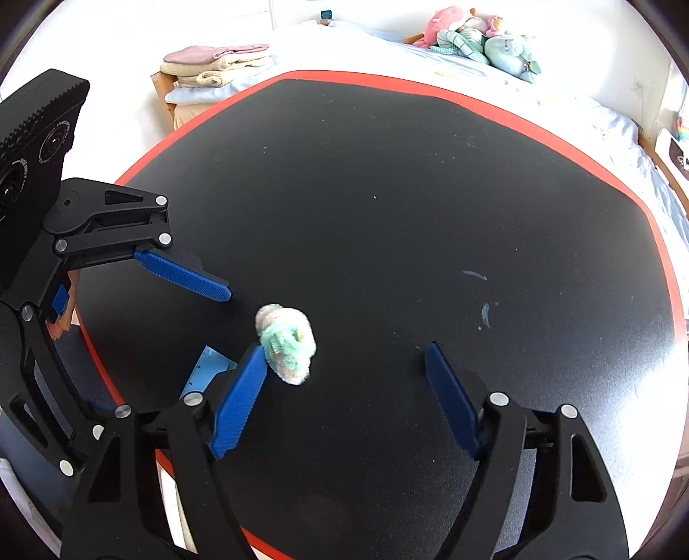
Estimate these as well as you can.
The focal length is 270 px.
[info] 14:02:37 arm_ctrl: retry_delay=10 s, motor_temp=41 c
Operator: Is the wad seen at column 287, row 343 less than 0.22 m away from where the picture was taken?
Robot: yes
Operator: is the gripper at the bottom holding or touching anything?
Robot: its left finger seems to be touching a small fluffy white and green wad, but it isn't gripped between the fingers.
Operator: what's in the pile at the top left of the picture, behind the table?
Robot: a stack of folded cloths
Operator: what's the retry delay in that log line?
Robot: 10 s
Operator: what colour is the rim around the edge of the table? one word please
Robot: red
